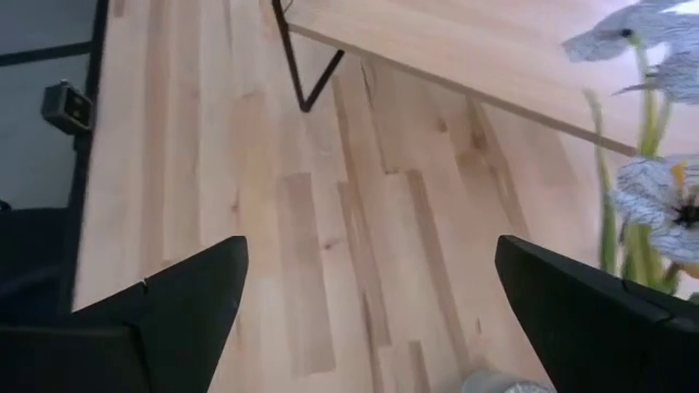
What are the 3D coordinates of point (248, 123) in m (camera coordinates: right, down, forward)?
(-0.126, -0.088, 0.455)

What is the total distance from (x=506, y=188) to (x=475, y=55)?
17.3cm

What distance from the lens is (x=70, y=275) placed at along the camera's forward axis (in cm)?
39.8

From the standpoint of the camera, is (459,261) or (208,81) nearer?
(459,261)

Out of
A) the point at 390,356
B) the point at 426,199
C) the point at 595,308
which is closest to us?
the point at 595,308

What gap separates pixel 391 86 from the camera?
0.47 metres

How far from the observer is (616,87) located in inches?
11.20

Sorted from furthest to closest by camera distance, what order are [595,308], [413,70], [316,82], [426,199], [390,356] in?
[316,82], [426,199], [390,356], [413,70], [595,308]

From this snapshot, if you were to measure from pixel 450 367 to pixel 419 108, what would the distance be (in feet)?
0.98

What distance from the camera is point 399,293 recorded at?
37.5cm

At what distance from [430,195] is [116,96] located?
0.44 meters

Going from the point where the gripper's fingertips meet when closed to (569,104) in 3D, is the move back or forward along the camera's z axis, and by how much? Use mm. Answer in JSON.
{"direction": "forward", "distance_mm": 172}

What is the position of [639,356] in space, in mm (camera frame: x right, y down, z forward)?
(51, 29, 61)

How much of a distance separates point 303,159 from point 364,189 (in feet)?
0.28

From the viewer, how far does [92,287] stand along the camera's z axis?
1.287 ft

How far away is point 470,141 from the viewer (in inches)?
17.02

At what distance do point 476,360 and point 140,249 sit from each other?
38.3 centimetres

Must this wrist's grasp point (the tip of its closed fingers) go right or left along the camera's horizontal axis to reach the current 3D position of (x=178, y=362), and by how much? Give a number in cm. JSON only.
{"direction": "left", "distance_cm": 4.5}

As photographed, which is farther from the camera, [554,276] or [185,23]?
[185,23]

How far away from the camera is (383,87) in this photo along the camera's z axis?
1.526 ft

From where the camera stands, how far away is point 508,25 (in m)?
0.31

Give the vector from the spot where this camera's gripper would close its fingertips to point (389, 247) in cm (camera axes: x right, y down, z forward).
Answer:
(3.6, 4.1, 28.3)

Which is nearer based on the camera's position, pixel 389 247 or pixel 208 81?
pixel 389 247

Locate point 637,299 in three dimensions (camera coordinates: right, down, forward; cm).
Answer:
(5.3, 2.0, 6.5)

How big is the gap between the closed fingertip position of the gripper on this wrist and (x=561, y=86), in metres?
0.26

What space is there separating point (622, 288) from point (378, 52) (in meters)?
0.28

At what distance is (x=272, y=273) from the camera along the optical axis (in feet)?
1.27
